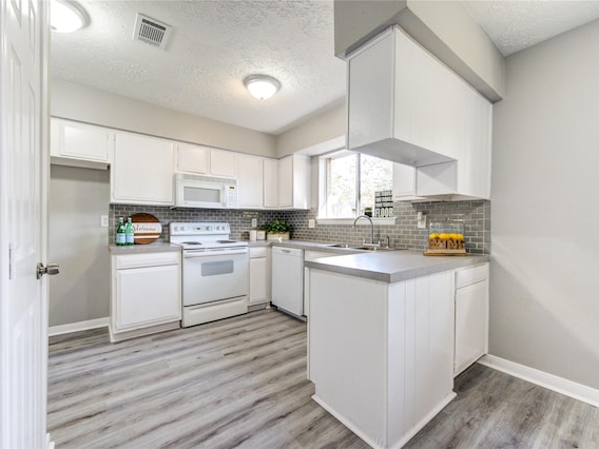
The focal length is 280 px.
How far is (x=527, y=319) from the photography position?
205 centimetres

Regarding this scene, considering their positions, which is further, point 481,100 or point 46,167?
point 481,100

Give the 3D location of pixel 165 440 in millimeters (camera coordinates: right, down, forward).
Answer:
(-697, 1122, 1448)

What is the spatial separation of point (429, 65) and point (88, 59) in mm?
2613

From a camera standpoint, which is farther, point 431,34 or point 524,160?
point 524,160

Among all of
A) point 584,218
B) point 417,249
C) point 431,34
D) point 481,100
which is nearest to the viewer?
point 431,34

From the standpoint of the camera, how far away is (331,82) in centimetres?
262

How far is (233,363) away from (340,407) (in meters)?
0.99

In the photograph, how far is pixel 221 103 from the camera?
308cm

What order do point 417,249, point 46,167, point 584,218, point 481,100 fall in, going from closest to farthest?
point 46,167
point 584,218
point 481,100
point 417,249

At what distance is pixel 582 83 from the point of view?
1.82 metres

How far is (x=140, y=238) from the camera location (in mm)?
3245

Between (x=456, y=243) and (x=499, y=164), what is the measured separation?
0.72 metres

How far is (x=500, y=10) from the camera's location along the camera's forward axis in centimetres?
170

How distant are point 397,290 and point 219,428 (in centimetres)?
123

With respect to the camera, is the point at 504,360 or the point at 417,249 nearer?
the point at 504,360

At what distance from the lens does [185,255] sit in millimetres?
2981

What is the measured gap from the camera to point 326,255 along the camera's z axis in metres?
2.94

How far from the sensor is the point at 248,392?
185cm

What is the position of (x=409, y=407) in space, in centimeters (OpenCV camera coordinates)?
(58, 96, 146)

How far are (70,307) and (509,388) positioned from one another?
4.00 m

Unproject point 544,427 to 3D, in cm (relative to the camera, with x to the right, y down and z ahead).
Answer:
(137, 113, 153)

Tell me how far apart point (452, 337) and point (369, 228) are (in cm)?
154
